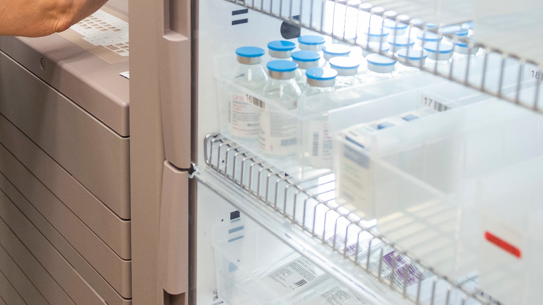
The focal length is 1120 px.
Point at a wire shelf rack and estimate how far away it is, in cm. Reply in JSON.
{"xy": [473, 68], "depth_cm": 102.0}
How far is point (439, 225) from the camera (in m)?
1.053
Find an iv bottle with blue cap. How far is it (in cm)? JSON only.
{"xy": [318, 120], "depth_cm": 118.9}
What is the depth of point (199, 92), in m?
1.283
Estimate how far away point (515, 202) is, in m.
0.982
